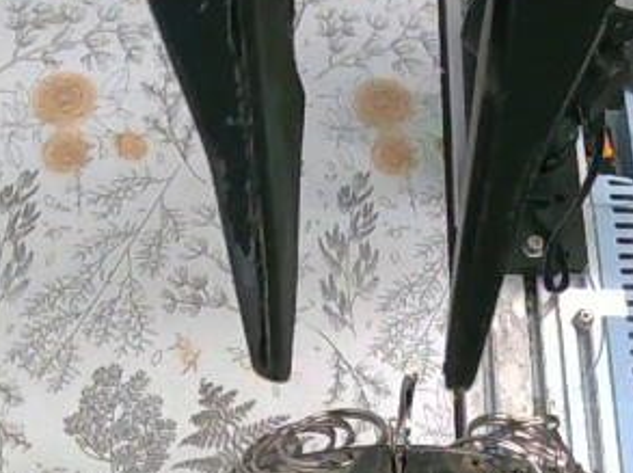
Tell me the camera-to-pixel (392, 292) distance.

50.5 cm

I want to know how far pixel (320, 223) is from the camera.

52.8 cm

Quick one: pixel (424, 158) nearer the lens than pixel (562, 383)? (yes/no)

No

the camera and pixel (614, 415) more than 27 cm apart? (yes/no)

Yes

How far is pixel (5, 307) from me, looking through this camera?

49.9 cm

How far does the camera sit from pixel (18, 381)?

47.7 cm

